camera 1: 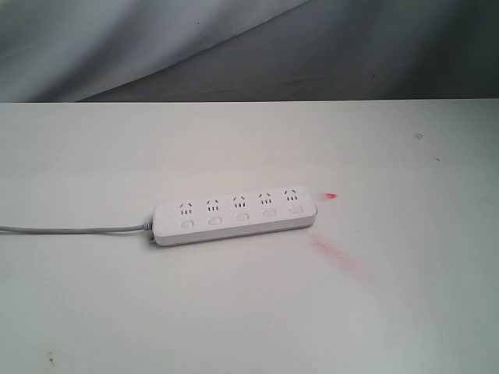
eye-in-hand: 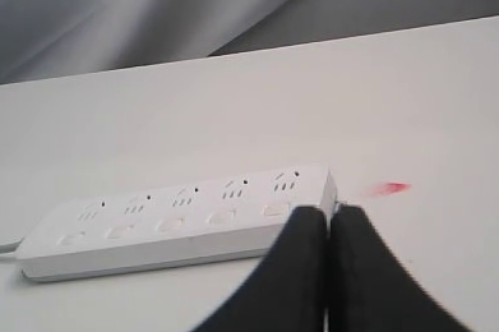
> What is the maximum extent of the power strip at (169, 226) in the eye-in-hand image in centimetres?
24.7 cm
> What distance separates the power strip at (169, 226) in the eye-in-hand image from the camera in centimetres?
45.0 cm
